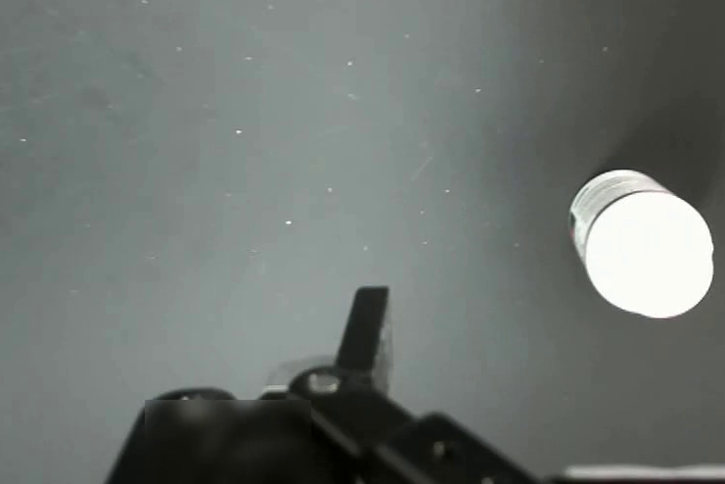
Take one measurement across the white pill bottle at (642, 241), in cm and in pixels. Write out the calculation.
Real span: about 5.6 cm
Opposite edges: (603, 299), (674, 195)
Apparent span = sqrt((674 - 603)^2 + (299 - 195)^2) = 126 px
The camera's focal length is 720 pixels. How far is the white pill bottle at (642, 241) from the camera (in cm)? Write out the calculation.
Depth = focal length * real span / apparent span = 720 * 5.6 / 126 = 32.0 cm
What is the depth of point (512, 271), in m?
0.408
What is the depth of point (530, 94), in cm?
38.3
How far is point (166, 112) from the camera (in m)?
0.388
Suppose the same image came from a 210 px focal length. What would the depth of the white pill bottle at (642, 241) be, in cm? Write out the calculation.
Depth = focal length * real span / apparent span = 210 * 5.6 / 126 = 9.3 cm
